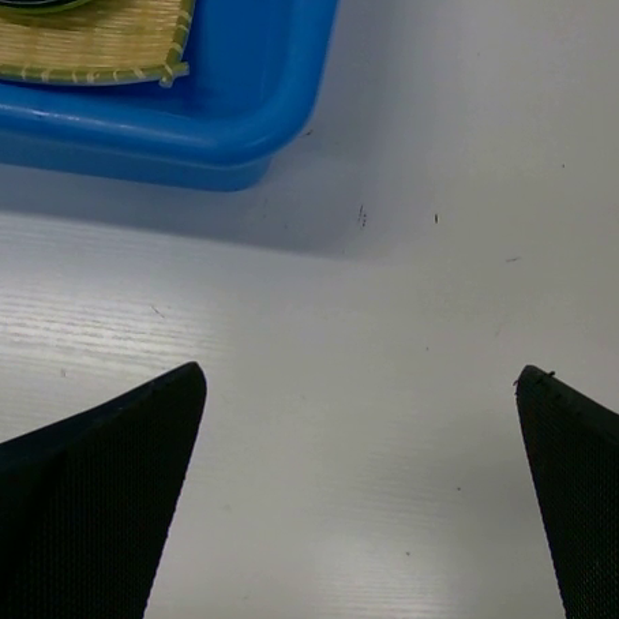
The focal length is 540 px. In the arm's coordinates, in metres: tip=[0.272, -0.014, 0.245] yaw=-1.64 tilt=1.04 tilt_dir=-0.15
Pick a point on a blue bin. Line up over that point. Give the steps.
Blue bin: at (209, 132)
Going straight down, the gripper lands at: (326, 388)
Error right in the picture ≈ -0.061 m
Error up in the picture ≈ 0.112 m
Picture right, in the arm's axes = (cos(yaw), sin(yaw)) = (cos(-1.64), sin(-1.64)) = (-0.069, -0.998)
Picture up, in the arm's axes = (-sin(yaw), cos(yaw)) = (0.998, -0.069)
Move = error right × picture right + error up × picture up = -0.061 × (-0.069, -0.998) + 0.112 × (0.998, -0.069) = (0.116, 0.053) m
New position = tip + move = (0.272, -0.014) + (0.116, 0.053) = (0.388, 0.039) m
Distance to move = √(0.116² + 0.053²) = 0.128 m
Lined up already (within 0.02 m)? 0.128 ≥ 0.02, so no
